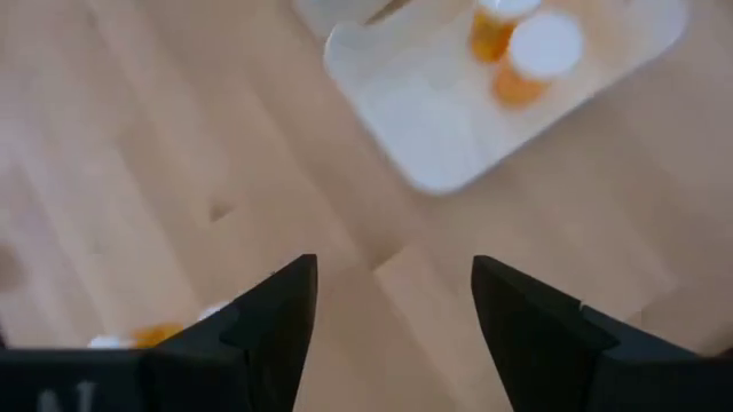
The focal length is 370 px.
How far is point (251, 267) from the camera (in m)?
0.32
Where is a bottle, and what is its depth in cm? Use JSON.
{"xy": [487, 38], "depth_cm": 28.4}
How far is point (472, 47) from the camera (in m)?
0.31
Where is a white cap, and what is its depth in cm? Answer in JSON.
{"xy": [545, 45], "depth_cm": 23.9}
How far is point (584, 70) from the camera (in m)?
0.30
